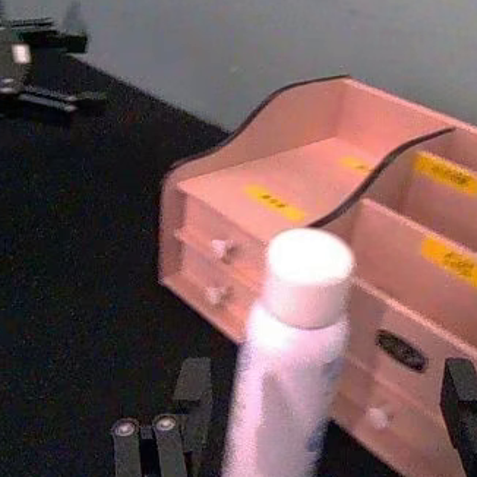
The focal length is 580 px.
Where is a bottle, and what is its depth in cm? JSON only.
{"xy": [290, 362], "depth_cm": 22.5}
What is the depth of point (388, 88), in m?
0.556
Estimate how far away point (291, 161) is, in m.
0.451
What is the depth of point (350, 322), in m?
0.317
